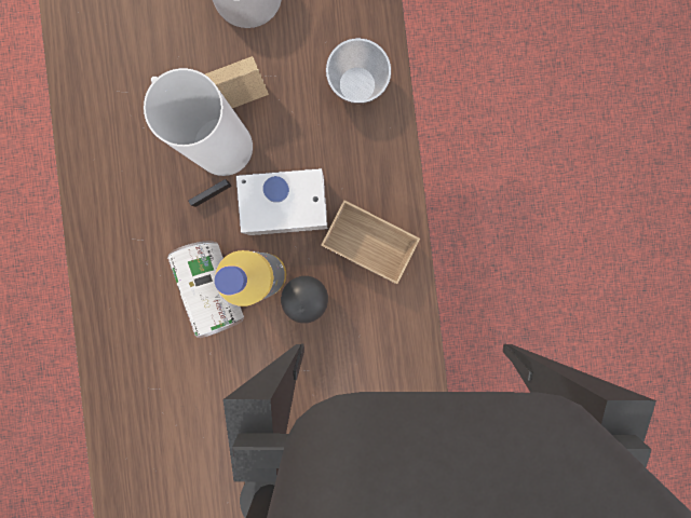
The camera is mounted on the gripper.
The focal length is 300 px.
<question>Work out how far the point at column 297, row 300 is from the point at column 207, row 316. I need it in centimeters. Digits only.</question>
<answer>11.8</answer>
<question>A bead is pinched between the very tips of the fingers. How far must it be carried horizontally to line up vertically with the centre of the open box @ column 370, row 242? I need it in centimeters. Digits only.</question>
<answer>7.2</answer>
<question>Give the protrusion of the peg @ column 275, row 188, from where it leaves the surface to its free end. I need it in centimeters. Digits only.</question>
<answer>0.7</answer>
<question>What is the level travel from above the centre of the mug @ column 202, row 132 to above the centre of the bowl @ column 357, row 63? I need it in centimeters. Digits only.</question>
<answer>22.6</answer>
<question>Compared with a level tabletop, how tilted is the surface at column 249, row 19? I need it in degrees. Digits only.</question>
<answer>90</answer>
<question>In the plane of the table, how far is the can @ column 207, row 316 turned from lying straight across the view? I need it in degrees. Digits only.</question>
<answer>70</answer>
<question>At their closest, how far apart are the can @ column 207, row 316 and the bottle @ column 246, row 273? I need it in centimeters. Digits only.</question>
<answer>0.8</answer>
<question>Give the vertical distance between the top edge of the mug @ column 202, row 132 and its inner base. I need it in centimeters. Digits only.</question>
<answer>11.3</answer>
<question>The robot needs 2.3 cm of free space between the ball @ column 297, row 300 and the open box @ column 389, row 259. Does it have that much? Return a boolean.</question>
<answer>True</answer>
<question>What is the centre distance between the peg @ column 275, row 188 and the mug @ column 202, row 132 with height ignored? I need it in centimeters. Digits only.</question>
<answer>11.8</answer>
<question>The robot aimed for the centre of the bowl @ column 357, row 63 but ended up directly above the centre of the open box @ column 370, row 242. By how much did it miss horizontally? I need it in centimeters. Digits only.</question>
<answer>24.4</answer>
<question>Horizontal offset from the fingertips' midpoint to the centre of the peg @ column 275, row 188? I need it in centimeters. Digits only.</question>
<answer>18.7</answer>
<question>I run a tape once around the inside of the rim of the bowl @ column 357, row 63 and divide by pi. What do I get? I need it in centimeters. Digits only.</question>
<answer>8.6</answer>
